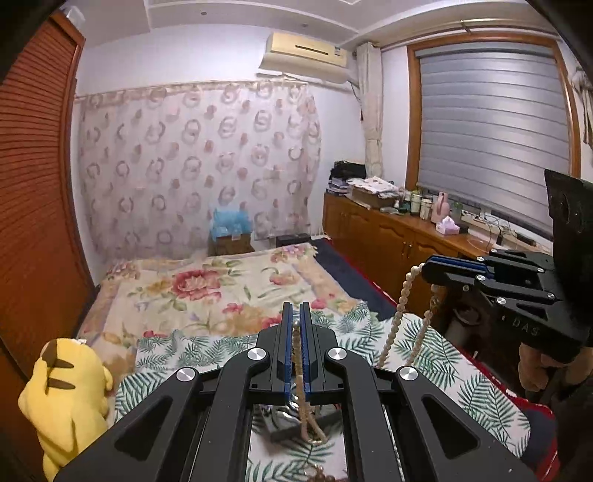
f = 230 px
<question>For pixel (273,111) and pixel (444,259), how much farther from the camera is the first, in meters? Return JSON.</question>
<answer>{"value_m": 1.64}</answer>
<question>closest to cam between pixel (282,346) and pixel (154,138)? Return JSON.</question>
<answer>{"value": "pixel (282,346)"}</answer>
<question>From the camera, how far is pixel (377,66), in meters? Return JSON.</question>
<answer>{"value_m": 1.59}</answer>
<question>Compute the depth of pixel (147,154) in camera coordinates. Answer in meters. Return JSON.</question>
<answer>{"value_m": 1.49}</answer>
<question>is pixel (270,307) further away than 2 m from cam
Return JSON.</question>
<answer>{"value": false}</answer>
